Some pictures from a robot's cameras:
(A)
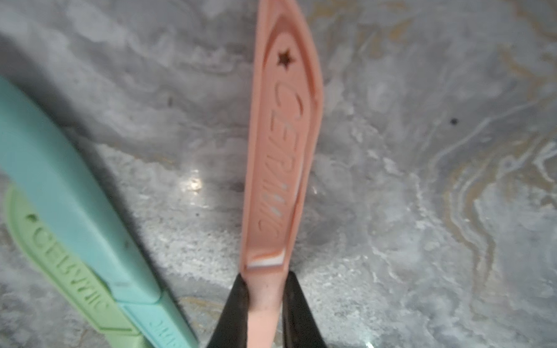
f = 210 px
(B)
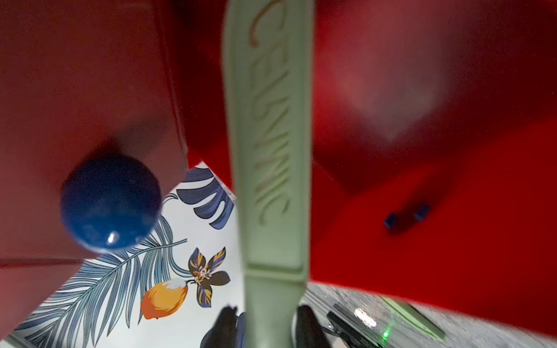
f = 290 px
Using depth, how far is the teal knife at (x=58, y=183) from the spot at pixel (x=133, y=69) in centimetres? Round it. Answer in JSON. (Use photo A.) {"answer_cm": 4}
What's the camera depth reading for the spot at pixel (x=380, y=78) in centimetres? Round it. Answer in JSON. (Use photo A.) {"answer_cm": 6}
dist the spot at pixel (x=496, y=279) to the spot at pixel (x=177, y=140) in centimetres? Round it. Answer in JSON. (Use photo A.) {"answer_cm": 16}
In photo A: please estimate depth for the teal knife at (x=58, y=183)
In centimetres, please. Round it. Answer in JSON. {"answer_cm": 5}
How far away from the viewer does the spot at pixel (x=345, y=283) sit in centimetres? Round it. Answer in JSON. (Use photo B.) {"answer_cm": 11}
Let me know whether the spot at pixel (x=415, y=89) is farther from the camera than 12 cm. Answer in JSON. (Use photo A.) {"answer": false}
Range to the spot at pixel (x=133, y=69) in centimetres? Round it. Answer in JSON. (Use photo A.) {"answer_cm": 5}
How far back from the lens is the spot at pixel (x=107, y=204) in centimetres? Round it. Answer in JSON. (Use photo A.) {"answer_cm": 7}
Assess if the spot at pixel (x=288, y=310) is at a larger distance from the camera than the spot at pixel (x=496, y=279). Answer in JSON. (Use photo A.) {"answer": false}
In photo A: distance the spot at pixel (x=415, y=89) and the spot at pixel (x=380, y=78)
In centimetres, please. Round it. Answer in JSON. {"answer_cm": 1}
